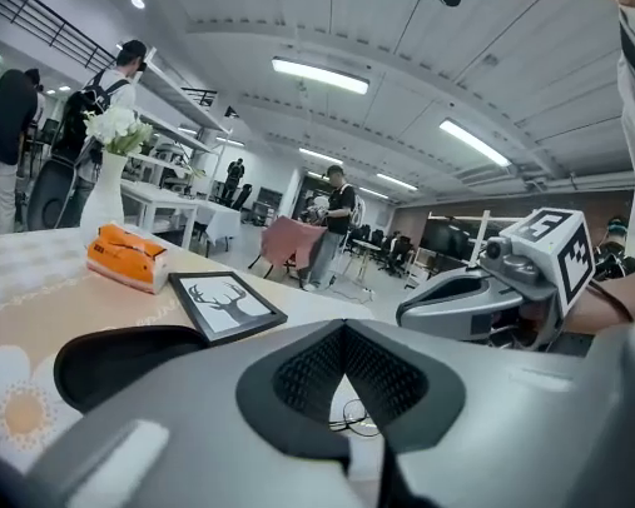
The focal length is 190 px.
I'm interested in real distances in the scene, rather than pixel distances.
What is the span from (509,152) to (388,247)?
3335mm

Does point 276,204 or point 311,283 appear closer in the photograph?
point 311,283

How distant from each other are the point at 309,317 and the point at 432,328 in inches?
12.22

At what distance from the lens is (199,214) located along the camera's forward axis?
2.21m

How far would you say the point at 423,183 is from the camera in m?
4.16

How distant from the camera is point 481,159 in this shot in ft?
7.90

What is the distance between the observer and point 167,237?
245.1cm

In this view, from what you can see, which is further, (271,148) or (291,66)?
(271,148)

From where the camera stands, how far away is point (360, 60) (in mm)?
1349

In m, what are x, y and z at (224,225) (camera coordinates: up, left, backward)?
(0.361, 1.276, -2.489)

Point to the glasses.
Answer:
(360, 417)

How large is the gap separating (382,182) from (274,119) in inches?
119.66

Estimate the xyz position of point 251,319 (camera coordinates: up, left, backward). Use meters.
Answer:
(-0.114, 0.115, -0.321)

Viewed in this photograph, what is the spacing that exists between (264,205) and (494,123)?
4804 mm

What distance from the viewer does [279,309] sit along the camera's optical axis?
0.38 meters

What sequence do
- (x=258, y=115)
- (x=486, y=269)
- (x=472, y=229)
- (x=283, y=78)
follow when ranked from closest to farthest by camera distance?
(x=486, y=269) < (x=283, y=78) < (x=472, y=229) < (x=258, y=115)

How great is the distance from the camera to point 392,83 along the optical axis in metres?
1.70

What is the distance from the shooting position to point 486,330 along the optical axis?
11.4 cm
